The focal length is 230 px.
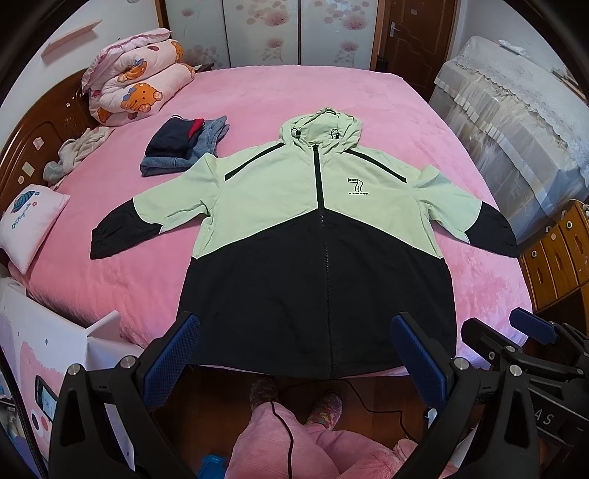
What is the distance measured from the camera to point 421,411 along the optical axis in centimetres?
67.6

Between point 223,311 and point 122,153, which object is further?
point 122,153

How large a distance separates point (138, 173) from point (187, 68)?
3.536 ft

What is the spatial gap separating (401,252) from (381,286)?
9.3 cm

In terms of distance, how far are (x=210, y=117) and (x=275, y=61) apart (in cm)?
161.5

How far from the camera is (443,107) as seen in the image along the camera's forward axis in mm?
1347

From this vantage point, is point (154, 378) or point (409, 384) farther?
point (409, 384)

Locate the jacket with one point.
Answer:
(317, 240)

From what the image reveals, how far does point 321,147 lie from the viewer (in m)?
0.62

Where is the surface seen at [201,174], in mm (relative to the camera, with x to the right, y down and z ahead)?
(-247, -200, 551)

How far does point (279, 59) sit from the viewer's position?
167.7 cm

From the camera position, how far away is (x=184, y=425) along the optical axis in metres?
0.71

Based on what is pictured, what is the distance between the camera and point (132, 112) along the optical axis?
860mm

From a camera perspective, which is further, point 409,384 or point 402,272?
point 409,384

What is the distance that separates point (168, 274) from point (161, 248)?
0.237 ft

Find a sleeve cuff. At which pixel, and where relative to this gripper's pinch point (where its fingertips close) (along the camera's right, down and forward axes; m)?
(103, 243), offset (-0.527, -0.051, 0.333)

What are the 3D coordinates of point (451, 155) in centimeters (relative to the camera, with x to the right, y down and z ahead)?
(60.0, -35.8, 65.6)

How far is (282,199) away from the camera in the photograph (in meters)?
0.52

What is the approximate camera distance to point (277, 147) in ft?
2.00
